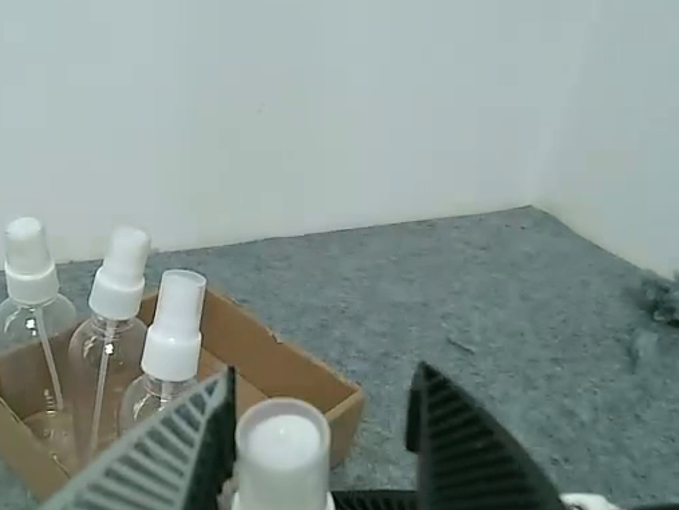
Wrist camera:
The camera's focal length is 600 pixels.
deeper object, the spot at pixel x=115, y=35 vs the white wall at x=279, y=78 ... The white wall at x=279, y=78.
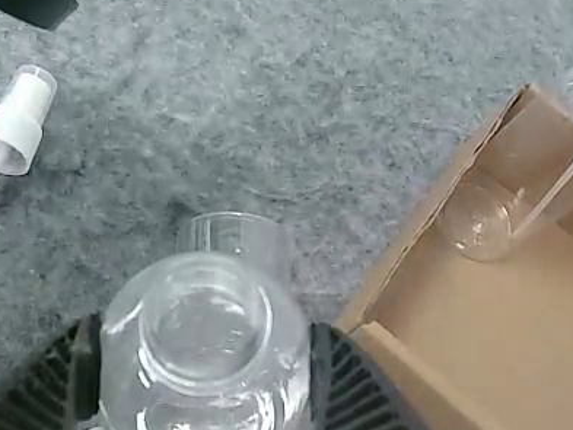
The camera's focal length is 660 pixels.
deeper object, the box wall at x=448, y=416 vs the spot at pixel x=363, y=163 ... The spot at pixel x=363, y=163.
